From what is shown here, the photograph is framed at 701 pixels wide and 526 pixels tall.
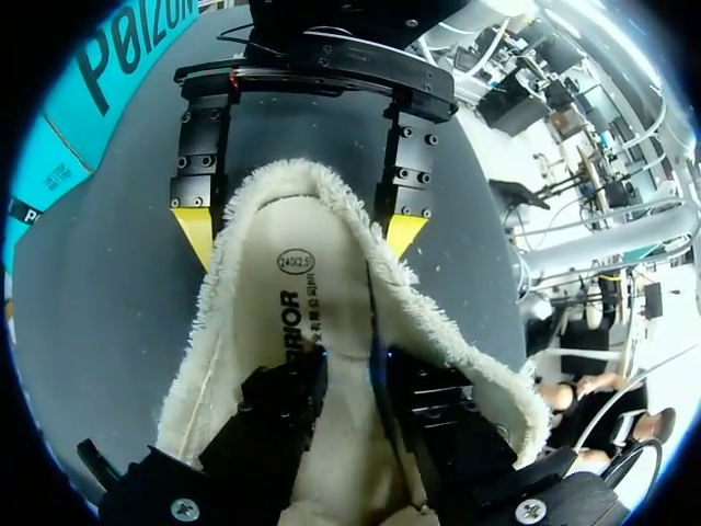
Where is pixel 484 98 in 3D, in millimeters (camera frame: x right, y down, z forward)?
(1067, -1498, 1353)

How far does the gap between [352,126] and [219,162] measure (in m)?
0.12

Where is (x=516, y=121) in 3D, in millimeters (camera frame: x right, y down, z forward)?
(1368, -1325, 1358)

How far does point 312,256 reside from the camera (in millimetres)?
100

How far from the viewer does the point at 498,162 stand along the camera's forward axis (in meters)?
1.49

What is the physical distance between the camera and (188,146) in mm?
64

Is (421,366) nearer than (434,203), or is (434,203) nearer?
(421,366)

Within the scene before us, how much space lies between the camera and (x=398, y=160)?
9.5 centimetres

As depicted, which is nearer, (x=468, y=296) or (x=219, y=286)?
(x=219, y=286)

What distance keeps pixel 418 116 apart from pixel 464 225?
0.11m

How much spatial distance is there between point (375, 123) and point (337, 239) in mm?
129

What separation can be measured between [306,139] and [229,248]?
0.11m

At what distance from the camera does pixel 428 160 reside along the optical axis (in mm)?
99

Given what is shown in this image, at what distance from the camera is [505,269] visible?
0.19 m

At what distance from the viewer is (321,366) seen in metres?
0.10

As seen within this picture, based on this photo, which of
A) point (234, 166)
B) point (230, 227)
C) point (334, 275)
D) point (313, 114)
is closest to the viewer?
point (230, 227)

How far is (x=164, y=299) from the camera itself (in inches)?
3.85

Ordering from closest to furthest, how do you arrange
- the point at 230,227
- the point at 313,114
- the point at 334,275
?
the point at 230,227 → the point at 334,275 → the point at 313,114

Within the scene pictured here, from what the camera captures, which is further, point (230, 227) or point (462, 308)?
point (462, 308)

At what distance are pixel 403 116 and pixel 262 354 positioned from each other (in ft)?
0.42

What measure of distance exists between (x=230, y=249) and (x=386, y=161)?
0.08 metres

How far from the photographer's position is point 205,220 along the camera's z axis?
0.250 ft

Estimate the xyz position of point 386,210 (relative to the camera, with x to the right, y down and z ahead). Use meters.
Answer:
(0.012, -0.028, 0.104)
